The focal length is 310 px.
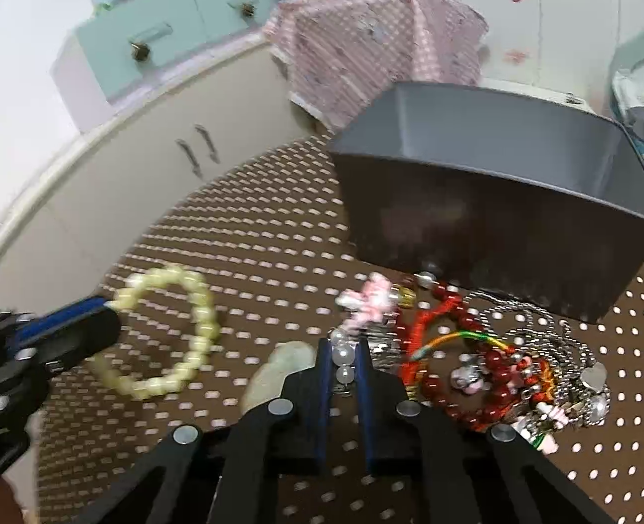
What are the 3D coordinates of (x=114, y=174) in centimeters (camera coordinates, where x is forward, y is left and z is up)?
(54.3, 45.5, 19.3)

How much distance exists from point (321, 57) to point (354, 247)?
3.017ft

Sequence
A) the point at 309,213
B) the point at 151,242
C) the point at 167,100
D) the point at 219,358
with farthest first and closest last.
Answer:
the point at 167,100 > the point at 151,242 > the point at 309,213 > the point at 219,358

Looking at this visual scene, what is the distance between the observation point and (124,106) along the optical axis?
590 mm

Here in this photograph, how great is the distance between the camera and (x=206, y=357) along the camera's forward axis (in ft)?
0.49

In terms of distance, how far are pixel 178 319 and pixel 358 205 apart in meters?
0.12

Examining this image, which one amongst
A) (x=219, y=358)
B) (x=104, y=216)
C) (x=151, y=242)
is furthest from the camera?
(x=104, y=216)

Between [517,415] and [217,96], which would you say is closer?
[517,415]

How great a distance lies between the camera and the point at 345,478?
9.7cm

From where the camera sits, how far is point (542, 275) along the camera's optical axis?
0.10m

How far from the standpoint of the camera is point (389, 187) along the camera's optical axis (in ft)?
0.39

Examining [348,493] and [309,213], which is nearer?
[348,493]

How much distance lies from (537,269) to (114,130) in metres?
0.74

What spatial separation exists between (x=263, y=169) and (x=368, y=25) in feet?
2.41

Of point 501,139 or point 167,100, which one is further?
point 167,100

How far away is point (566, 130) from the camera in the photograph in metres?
0.12

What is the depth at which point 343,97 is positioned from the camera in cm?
89.6

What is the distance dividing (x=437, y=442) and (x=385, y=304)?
81mm

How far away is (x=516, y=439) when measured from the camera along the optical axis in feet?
0.18

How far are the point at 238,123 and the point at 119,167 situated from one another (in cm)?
37.7

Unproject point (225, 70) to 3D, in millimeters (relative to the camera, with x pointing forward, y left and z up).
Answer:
(701, 273, 528)

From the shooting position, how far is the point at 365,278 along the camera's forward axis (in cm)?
15.9

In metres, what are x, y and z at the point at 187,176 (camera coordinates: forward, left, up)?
(0.714, 0.346, 0.218)
